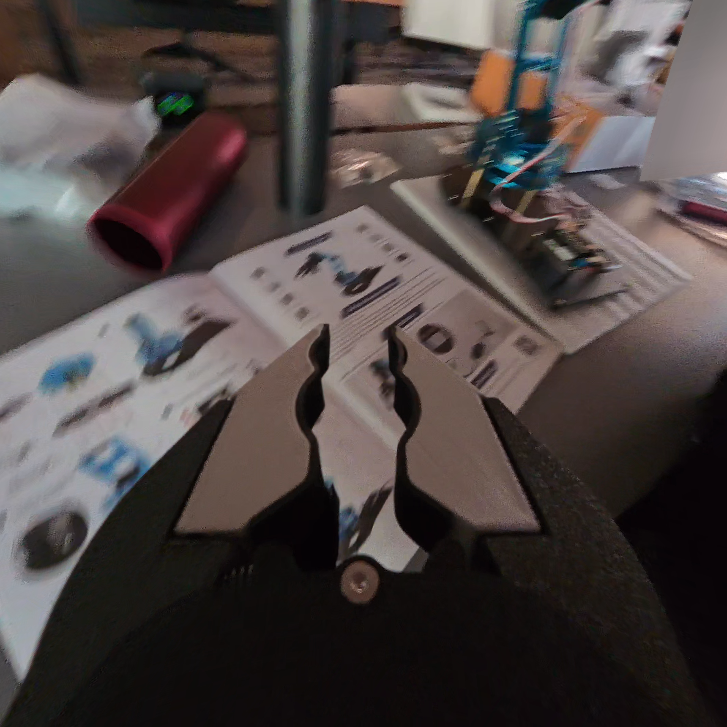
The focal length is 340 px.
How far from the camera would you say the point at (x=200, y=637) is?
About 5 centimetres
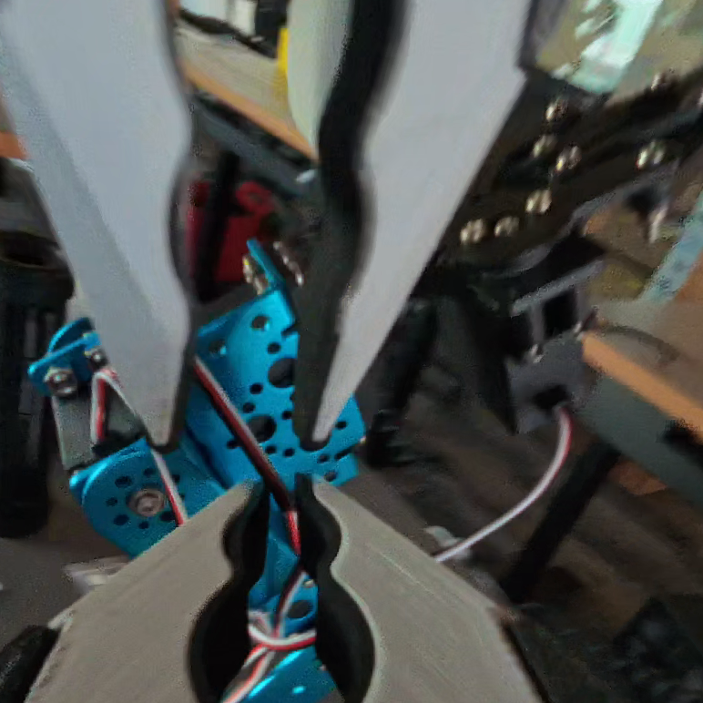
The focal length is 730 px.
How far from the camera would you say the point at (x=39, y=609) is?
About 40 centimetres
